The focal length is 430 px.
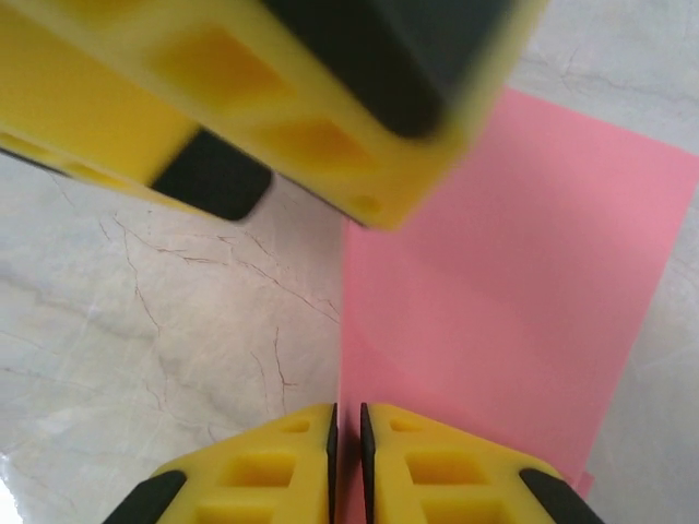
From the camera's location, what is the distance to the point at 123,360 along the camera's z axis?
0.383ft

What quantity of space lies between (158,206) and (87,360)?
51mm

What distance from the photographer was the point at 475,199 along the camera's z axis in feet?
0.494

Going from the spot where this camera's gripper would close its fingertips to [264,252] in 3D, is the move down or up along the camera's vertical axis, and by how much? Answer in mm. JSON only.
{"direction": "up", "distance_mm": 38}

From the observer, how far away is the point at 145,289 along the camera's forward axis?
0.126 metres

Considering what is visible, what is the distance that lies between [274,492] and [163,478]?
17 mm

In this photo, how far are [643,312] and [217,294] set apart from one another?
0.135 meters

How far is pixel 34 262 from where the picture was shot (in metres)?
0.127

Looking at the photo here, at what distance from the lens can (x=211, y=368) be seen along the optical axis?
0.118 m

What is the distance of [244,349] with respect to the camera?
0.121m

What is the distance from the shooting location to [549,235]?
146 mm

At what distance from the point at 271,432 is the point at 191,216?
0.281ft

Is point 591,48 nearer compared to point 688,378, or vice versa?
point 688,378

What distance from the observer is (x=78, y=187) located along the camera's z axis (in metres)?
0.139

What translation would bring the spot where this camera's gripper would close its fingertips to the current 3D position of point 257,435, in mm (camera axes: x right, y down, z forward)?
(-17, -5, -19)

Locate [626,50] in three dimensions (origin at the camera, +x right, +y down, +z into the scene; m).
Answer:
(0.130, -0.098, 0.196)

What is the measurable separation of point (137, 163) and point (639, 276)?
15.3 cm

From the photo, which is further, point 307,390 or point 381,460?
point 307,390

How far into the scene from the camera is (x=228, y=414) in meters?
0.113

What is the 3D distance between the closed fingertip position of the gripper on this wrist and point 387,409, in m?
0.013

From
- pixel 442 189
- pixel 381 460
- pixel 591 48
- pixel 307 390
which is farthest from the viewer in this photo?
pixel 591 48

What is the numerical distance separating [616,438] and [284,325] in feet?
0.323

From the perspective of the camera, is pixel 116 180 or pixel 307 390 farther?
pixel 307 390

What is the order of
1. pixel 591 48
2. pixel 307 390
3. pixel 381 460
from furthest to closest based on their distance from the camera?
pixel 591 48 > pixel 307 390 > pixel 381 460

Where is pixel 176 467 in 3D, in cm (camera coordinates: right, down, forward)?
(-2.5, 3.1, 6.4)

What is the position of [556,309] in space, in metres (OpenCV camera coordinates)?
(0.067, 0.014, 0.134)

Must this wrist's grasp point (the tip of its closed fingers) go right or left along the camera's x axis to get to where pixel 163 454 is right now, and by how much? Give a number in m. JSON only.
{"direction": "left", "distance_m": 0.047}
